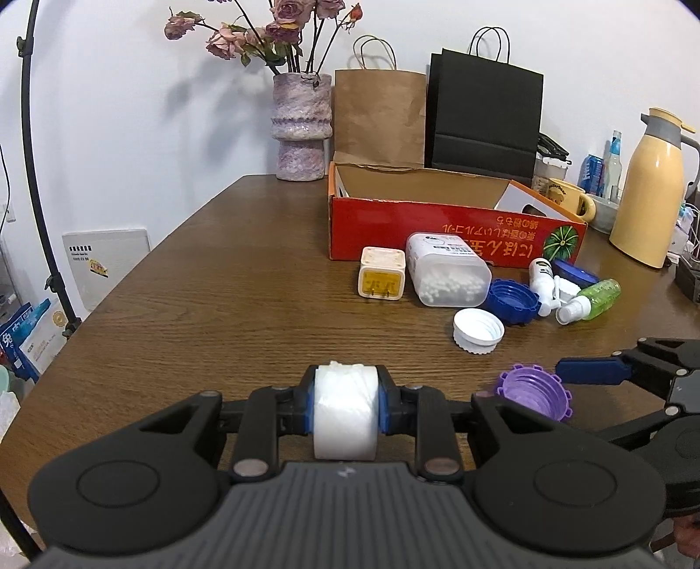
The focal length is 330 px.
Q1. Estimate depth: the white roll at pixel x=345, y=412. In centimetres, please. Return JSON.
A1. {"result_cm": 10.9}

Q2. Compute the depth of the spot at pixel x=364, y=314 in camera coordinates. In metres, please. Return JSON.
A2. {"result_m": 0.274}

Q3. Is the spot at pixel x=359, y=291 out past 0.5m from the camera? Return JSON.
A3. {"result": false}

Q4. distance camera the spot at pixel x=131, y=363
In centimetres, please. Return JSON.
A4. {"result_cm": 20.4}

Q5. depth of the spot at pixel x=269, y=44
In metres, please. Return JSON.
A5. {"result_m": 0.519}

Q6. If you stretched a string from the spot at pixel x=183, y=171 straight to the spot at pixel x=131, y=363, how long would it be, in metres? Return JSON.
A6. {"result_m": 0.745}

